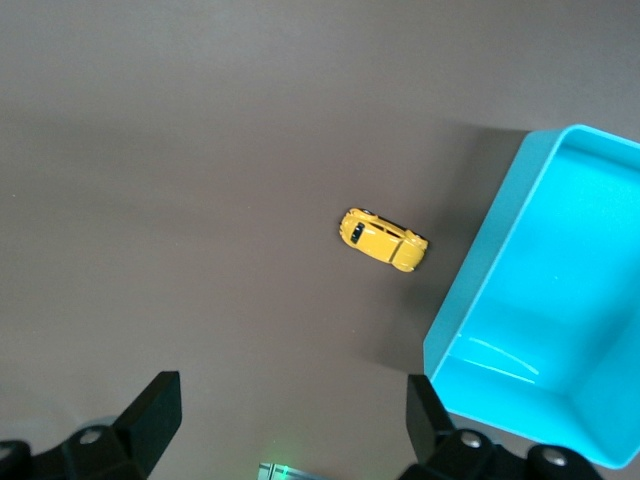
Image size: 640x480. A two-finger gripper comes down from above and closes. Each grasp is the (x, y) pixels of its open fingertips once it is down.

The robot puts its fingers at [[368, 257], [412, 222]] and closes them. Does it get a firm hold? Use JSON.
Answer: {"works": true}

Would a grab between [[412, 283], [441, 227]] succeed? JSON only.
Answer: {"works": false, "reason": "slips"}

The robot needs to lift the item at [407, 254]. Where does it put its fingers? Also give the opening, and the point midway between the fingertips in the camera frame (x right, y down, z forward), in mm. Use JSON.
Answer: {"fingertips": [[371, 259], [394, 216]], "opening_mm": 61, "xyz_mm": [73, -4, 472]}

